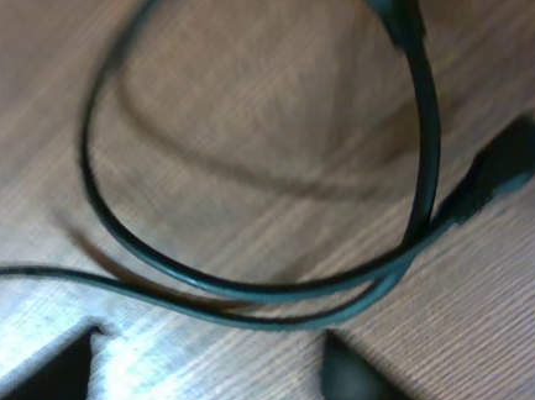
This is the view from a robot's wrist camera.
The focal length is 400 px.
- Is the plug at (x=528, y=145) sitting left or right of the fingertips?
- right
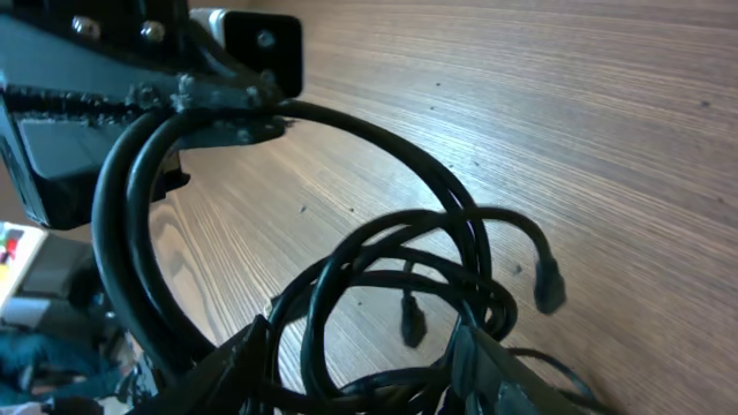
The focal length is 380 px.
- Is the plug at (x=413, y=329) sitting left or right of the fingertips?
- right
